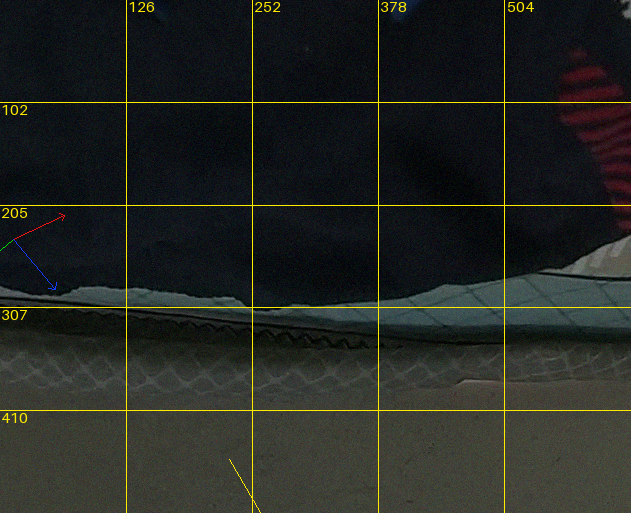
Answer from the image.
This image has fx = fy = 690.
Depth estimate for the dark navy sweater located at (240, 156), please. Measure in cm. approximately 18.5 cm
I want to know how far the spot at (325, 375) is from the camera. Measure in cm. approximately 32.1 cm
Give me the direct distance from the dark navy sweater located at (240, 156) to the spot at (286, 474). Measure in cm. approximately 19.6 cm
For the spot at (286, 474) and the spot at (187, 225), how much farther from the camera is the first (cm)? approximately 11.7 cm
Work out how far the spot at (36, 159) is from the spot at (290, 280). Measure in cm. approximately 9.6 cm
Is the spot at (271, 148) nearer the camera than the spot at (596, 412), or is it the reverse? the spot at (271, 148)
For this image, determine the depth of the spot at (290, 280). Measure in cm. approximately 24.1 cm
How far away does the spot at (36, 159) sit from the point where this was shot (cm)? approximately 19.7 cm
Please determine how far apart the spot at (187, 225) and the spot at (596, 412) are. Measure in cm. approximately 25.0 cm
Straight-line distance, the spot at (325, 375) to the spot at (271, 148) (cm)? approximately 16.3 cm
